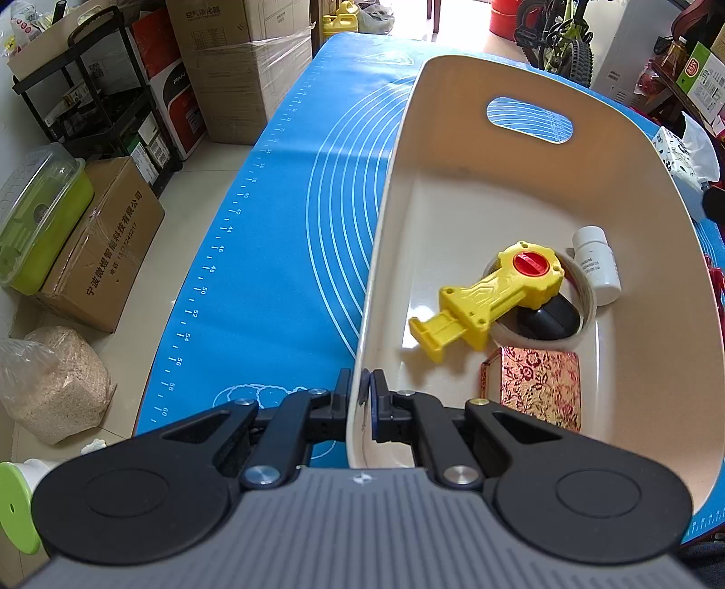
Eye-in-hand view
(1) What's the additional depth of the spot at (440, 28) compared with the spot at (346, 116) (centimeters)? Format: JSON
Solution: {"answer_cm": 113.2}
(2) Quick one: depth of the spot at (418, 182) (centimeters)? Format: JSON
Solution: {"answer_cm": 28.1}
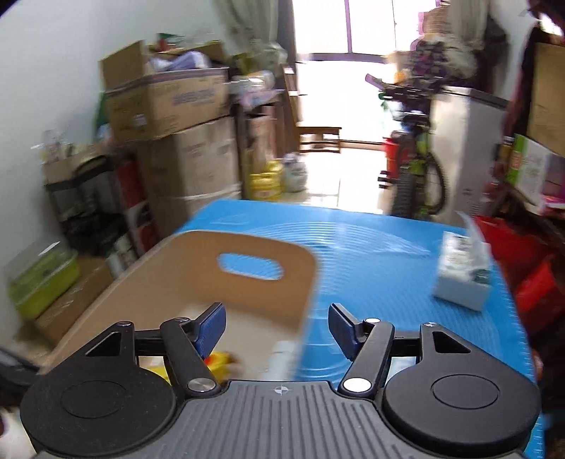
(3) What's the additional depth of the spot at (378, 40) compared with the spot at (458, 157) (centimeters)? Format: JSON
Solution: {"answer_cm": 94.9}
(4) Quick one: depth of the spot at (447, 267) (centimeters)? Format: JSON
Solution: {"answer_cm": 33.7}
